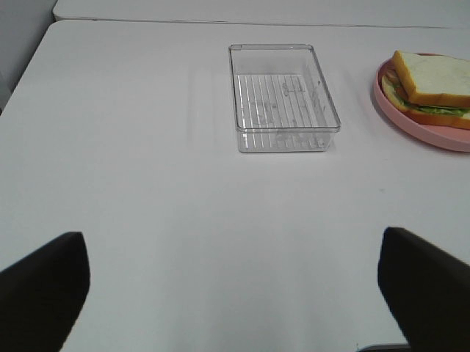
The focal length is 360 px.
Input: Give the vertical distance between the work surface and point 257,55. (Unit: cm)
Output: 3.0
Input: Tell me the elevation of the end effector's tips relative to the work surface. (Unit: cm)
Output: 24.2
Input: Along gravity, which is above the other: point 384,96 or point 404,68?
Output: point 404,68
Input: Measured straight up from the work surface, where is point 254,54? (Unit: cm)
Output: 3.3
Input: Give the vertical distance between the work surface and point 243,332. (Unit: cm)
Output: 0.0
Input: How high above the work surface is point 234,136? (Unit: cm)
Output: 0.0
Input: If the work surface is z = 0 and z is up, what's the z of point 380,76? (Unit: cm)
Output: 2.4
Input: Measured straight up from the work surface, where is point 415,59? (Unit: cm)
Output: 5.6
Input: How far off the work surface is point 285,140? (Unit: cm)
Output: 1.6
